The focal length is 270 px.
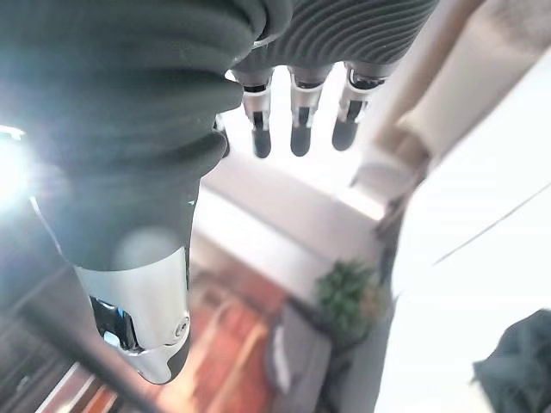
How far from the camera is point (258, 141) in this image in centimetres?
16.4

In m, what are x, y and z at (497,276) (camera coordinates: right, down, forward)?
(0.532, 0.130, 0.615)

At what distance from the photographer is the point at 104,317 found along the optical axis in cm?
7.0

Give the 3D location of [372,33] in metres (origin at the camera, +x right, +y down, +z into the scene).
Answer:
(0.031, -0.053, 0.078)

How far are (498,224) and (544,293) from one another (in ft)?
0.886

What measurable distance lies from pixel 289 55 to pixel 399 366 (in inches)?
38.24

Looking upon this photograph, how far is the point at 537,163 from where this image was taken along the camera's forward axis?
0.660 m

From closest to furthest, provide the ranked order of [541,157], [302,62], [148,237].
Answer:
[148,237] < [302,62] < [541,157]

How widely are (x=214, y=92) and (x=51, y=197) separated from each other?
4.0 cm

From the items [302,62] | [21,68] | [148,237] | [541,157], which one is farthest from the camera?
[541,157]

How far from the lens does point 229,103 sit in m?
0.064

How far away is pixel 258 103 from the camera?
13.4 centimetres

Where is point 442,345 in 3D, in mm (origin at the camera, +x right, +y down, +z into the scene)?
(450, 317, 682)

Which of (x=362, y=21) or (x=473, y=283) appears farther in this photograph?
(x=473, y=283)

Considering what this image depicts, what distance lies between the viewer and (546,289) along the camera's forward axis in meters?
0.478

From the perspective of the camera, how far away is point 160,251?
0.065 metres

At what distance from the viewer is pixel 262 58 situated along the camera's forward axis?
3.58 inches

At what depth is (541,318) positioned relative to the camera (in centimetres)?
46.1

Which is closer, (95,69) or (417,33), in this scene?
(95,69)

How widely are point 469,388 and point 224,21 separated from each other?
29.22 inches

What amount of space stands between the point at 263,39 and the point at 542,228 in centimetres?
75.9

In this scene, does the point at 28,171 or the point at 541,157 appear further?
the point at 541,157

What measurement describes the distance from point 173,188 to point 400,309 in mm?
1106
